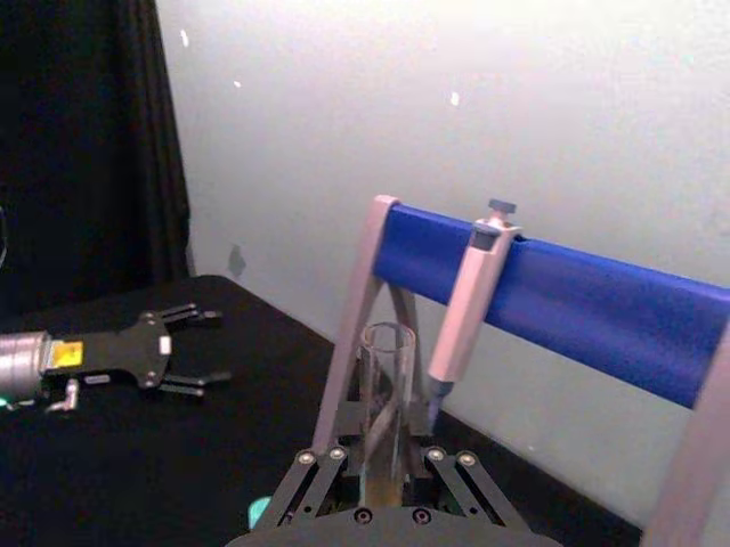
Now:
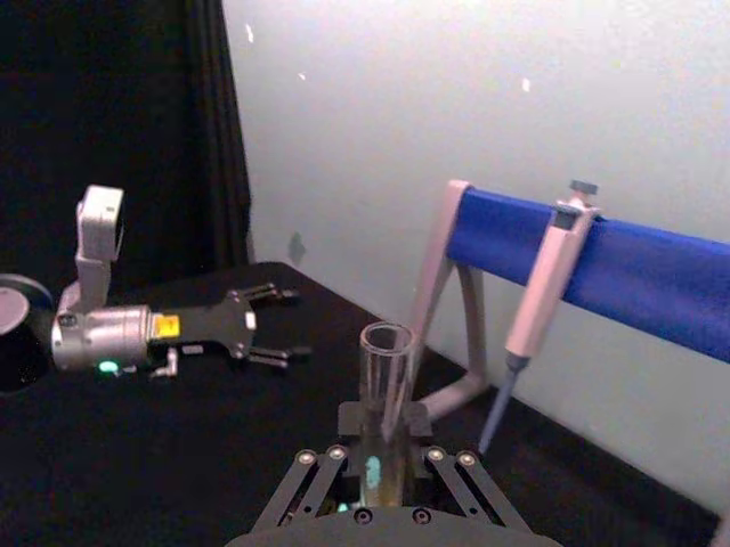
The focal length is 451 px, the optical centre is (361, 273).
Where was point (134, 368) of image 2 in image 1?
[31, 401]
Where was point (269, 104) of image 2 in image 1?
[206, 111]
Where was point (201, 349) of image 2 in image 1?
[107, 378]
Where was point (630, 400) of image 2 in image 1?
[561, 420]
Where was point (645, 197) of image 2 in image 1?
[570, 215]
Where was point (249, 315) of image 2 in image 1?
[164, 339]
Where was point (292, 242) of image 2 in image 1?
[232, 254]
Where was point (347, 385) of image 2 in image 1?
[278, 409]
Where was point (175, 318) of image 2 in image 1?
[77, 345]
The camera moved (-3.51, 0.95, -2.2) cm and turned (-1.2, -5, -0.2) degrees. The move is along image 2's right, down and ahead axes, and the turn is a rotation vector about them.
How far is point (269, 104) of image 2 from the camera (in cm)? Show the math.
Same point in image 1: (206, 111)
Lens distortion: small
Corrected for the turn = (206, 111) rotated by (1.2, 5, 0.2) degrees = (248, 104)
Disparity in x = 248 − 269 = -21 px
Pixels from centre = 248 − 361 = -113 px
Depth = (focal length × move right − pixels from centre × move ahead) ÷ disparity = (451 × (-3.51) − (-113) × (-2.2)) ÷ (-21) = (-1583.01 − 248.6) ÷ (-21) = -1831.61 ÷ (-21) = 87.2 cm
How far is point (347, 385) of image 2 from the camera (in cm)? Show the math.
Same point in image 1: (278, 409)
Lens distortion: small
Corrected for the turn = (278, 409) rotated by (1.2, 5, 0.2) degrees = (318, 397)
Disparity in x = 318 − 347 = -29 px
Pixels from centre = 318 − 361 = -43 px
Depth = (focal length × move right − pixels from centre × move ahead) ÷ disparity = (451 × (-3.51) − (-43) × (-2.2)) ÷ (-29) = (-1583.01 − 94.6) ÷ (-29) = -1677.61 ÷ (-29) = 57.8 cm
